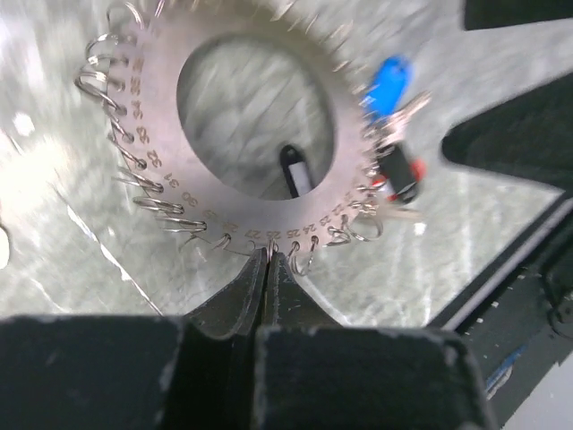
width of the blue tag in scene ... 2.1cm.
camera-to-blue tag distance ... 22.1cm.
